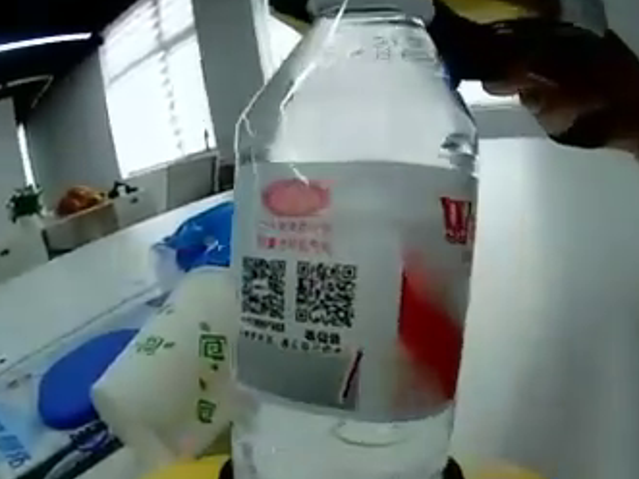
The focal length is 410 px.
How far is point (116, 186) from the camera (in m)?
2.99
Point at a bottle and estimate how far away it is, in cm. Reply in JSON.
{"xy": [354, 197], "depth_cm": 7.5}
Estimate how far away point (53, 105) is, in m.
4.01
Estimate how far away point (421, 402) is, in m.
0.08
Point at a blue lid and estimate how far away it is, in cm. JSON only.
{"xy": [68, 381], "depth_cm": 20.4}
